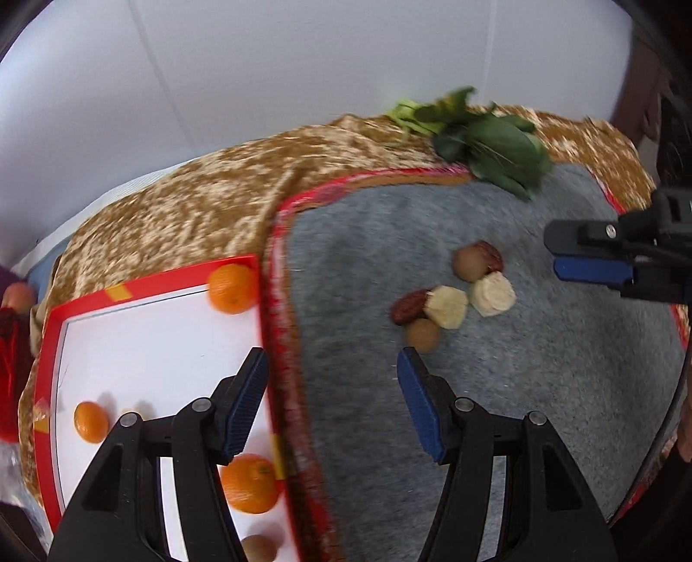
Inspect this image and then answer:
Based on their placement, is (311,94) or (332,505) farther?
(311,94)

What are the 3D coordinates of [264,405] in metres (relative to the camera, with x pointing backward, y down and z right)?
(-0.146, 0.074, -0.041)

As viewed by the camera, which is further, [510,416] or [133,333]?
[133,333]

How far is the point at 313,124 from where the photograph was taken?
0.946ft

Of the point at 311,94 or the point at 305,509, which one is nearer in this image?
the point at 305,509

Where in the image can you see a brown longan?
(260, 547)

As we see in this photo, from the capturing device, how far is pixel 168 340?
170 millimetres

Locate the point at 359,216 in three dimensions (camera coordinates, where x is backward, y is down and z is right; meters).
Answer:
(-0.192, -0.049, 0.020)

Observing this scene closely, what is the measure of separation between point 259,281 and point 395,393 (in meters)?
0.109

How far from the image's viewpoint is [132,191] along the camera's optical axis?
0.260 m

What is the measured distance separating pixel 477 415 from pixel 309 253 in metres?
0.144

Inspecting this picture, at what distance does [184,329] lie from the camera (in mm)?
174

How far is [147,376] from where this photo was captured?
15.5 centimetres

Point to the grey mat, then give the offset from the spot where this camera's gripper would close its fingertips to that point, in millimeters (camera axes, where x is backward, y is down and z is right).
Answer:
[519,411], offset (7, 47, 119)

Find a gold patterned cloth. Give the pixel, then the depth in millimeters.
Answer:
(195, 208), 229 millimeters

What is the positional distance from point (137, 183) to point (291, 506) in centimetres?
38.3

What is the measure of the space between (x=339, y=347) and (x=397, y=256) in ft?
0.244

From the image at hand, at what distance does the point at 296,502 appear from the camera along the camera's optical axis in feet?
0.343

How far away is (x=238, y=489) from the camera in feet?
0.305

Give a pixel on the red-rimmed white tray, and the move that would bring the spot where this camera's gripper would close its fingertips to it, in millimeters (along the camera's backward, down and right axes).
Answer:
(152,329), offset (-44, 2, -143)

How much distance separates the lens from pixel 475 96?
0.858 feet
